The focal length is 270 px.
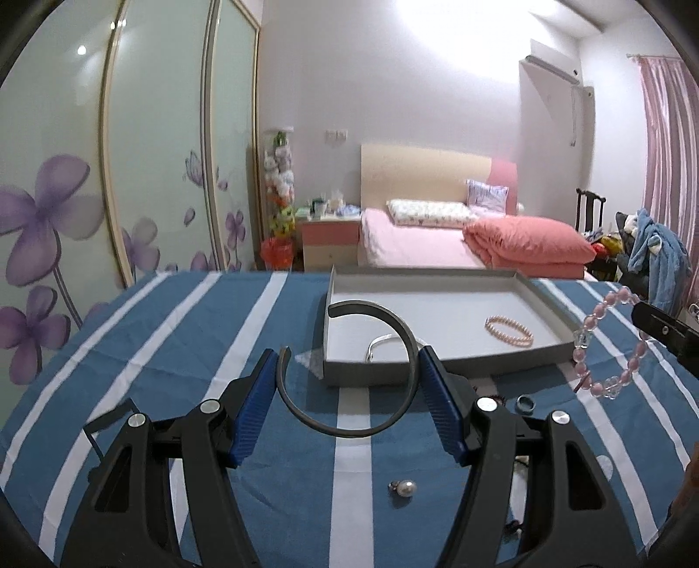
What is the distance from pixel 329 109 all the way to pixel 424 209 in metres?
1.136

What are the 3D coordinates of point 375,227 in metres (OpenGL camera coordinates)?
(0.179, 0.373, -1.777)

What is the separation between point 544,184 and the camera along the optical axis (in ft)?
6.859

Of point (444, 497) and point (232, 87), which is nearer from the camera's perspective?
point (444, 497)

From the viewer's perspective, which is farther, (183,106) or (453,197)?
(453,197)

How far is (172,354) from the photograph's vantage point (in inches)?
10.33

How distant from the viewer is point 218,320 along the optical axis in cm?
33.1

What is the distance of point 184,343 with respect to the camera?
0.928 feet

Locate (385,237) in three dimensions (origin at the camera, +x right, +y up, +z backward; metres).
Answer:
(0.222, 0.284, -1.621)

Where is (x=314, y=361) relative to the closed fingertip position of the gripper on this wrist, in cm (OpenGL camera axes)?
(-3.5, -4.6, -14.1)

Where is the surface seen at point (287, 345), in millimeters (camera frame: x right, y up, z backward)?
(-69, -70, -294)

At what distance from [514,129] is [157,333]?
2.863 metres

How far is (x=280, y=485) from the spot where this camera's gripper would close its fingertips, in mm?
121

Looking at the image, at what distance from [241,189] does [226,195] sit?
0.903 ft

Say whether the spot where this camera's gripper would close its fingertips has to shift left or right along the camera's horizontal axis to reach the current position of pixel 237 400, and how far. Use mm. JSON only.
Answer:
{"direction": "left", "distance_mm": 35}

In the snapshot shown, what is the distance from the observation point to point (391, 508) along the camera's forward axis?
0.133 meters

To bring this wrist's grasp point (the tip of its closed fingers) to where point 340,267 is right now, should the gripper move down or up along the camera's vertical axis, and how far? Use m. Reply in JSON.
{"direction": "up", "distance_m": 0.059}

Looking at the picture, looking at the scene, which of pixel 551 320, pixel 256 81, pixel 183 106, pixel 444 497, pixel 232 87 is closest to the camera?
pixel 444 497

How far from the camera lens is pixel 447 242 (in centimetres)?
155.8

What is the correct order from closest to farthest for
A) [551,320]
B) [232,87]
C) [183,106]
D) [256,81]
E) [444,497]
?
[444,497]
[551,320]
[183,106]
[232,87]
[256,81]

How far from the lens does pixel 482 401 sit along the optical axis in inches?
2.72

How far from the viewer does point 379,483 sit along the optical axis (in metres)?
0.153

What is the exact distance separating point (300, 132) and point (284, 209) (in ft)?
2.204

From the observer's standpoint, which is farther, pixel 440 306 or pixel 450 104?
pixel 450 104

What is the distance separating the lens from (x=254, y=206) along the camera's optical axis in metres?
2.074

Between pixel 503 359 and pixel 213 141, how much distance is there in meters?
1.628

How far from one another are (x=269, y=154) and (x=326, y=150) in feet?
1.536
